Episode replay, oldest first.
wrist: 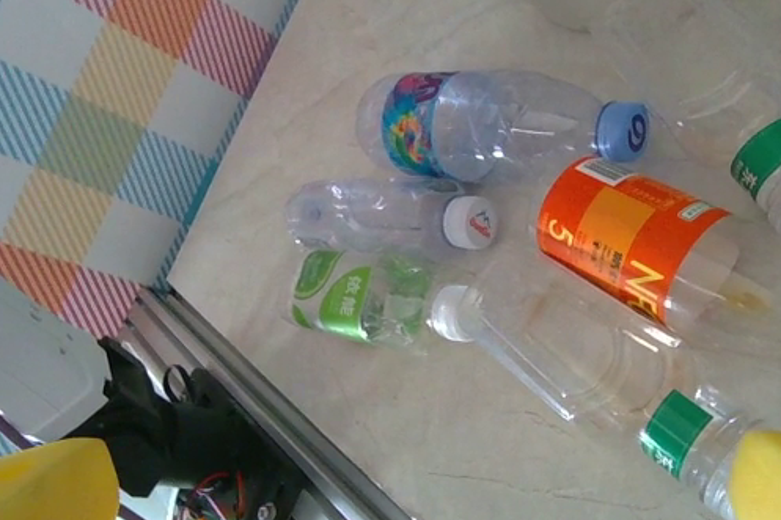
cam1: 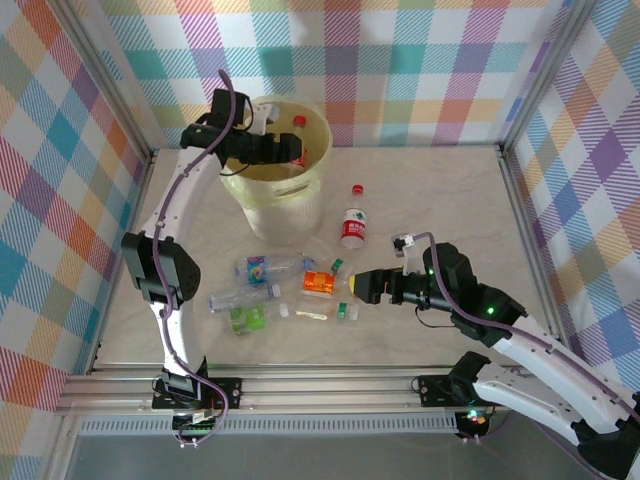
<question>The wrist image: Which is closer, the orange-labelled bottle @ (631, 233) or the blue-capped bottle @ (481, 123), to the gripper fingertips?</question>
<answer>The orange-labelled bottle</answer>
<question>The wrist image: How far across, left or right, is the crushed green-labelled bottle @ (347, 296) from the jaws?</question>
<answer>Left: 43 mm</answer>
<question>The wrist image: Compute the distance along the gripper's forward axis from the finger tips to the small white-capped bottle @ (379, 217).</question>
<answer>309 mm</answer>
